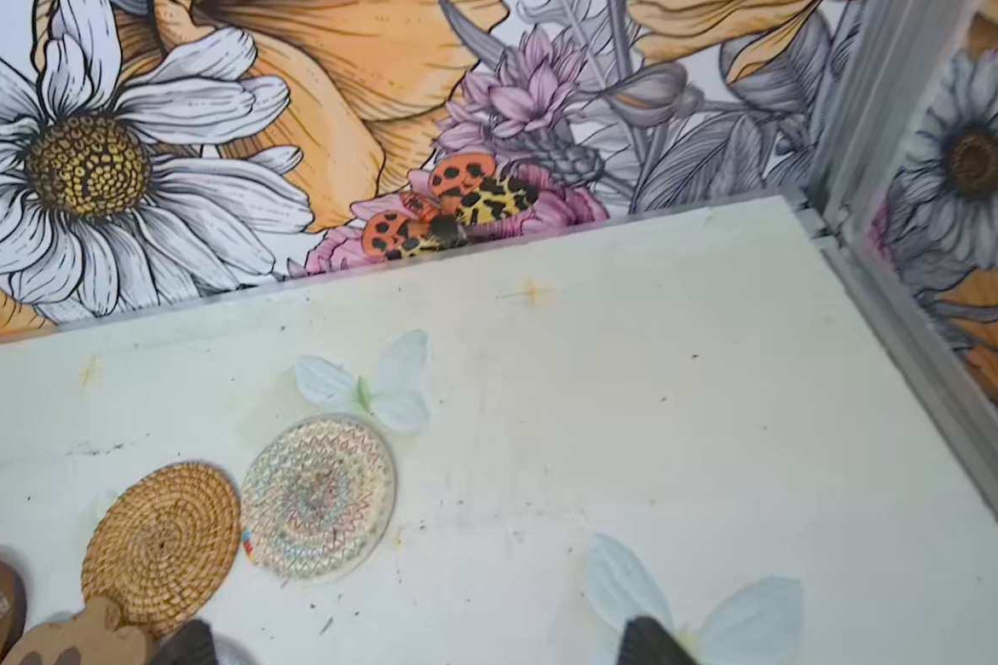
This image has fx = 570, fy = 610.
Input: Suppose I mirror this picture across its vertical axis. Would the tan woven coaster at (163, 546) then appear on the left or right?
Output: Right.
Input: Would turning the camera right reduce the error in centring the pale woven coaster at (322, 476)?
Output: No.
